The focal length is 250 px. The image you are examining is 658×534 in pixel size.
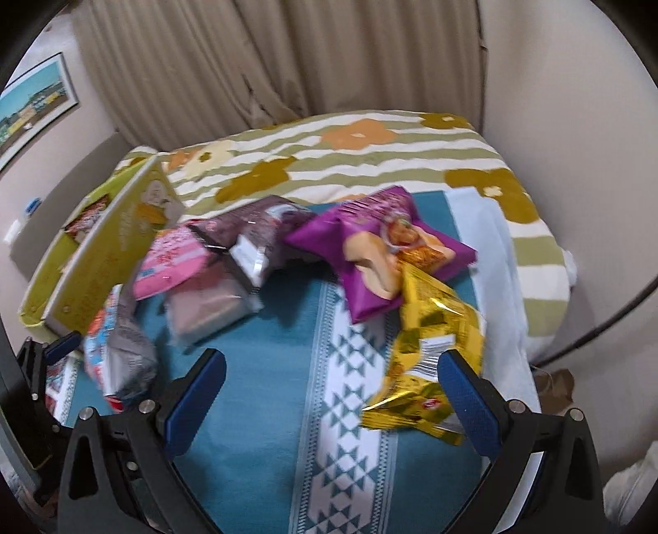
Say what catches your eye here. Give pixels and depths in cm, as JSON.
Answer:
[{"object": "purple bag", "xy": [383, 242], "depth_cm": 15.9}, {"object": "gold bag", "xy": [432, 353], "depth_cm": 13.0}]

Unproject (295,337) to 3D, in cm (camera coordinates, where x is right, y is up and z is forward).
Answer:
(-2.7, -4.5, 19.9)

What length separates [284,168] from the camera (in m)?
0.692

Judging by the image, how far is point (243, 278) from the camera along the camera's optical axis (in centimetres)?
17.5

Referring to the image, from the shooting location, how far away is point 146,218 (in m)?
0.263

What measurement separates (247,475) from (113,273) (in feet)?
0.833

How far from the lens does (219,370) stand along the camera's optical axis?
9.7 centimetres

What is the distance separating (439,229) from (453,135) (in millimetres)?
681

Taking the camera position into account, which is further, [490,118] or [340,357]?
[490,118]

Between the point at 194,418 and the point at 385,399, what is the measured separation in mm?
91

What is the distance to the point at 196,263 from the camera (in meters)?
0.195

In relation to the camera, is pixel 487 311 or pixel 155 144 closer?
pixel 487 311

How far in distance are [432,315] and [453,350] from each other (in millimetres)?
43

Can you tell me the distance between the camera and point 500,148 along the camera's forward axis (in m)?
0.728

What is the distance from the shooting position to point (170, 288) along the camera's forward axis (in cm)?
20.1

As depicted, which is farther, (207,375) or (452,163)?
(452,163)

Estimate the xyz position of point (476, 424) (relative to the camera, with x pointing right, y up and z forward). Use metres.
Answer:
(0.052, -0.050, 0.067)

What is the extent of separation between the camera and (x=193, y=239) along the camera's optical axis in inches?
8.00
